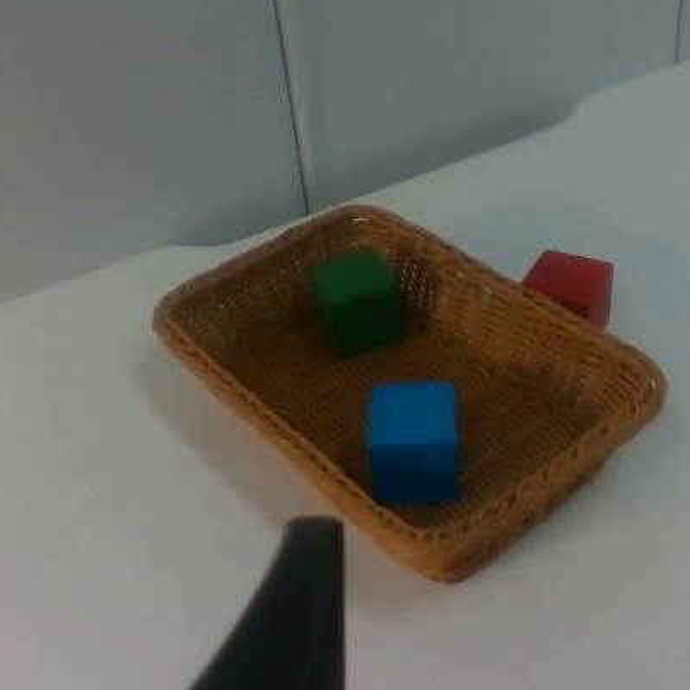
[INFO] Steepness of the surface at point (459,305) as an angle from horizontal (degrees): 74°
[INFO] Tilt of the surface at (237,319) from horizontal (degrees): 70°
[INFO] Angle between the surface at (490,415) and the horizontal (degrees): 1°
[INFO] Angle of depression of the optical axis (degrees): 40°
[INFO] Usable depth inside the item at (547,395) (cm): 6 cm
